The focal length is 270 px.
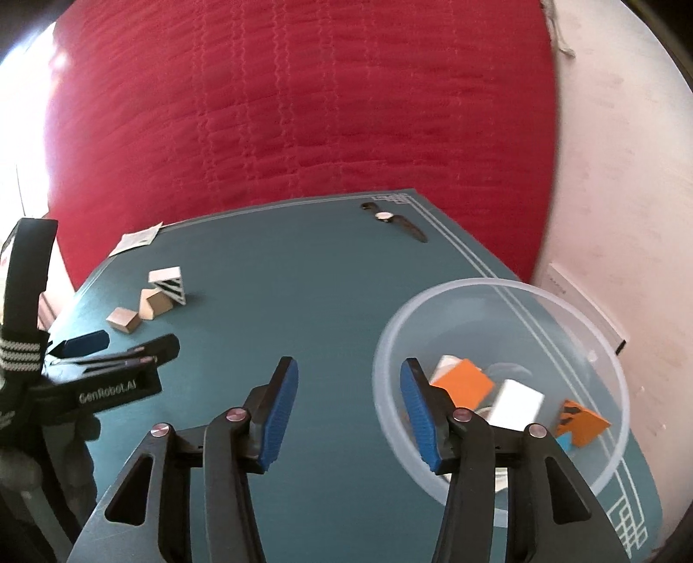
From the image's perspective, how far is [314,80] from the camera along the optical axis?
1.451 ft

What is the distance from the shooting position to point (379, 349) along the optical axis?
18.8 centimetres

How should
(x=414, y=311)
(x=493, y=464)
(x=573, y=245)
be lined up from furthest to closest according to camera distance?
(x=573, y=245)
(x=414, y=311)
(x=493, y=464)

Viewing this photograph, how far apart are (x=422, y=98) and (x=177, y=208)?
0.648 metres

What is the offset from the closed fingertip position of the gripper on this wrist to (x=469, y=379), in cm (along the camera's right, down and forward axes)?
(7.8, 1.8, 2.5)

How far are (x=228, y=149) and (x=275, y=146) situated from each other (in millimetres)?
113

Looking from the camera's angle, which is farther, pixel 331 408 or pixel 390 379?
pixel 331 408

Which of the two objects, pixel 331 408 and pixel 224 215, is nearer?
pixel 331 408

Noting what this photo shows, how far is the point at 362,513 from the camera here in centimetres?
12.2

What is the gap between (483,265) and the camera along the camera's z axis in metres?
0.329

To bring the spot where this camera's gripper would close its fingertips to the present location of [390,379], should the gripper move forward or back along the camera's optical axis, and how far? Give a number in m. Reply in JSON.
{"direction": "forward", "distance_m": 0.036}

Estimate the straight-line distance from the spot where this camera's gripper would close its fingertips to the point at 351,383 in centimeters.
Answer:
8.2

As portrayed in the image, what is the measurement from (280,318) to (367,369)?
106 mm

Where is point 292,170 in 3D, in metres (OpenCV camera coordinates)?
(-0.124, -0.282, 0.557)

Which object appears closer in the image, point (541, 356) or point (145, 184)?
point (541, 356)

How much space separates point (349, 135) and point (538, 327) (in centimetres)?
52.7

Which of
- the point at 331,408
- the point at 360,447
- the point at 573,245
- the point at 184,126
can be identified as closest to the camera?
the point at 360,447

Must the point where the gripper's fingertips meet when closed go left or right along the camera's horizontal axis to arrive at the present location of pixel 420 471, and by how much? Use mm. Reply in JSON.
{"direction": "right", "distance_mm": 37}

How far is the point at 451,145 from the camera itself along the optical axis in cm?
55.0

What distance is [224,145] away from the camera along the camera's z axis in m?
0.500

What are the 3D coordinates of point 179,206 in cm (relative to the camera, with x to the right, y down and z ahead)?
(-41.7, -22.0, 55.2)

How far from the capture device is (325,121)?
50.1 cm

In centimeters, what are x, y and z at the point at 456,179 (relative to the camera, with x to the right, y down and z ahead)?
(27.9, -29.3, 59.9)

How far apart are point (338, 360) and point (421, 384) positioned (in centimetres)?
13.7

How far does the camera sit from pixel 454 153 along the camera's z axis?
0.560 metres

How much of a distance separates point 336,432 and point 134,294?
37.1cm

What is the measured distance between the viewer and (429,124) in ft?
1.701
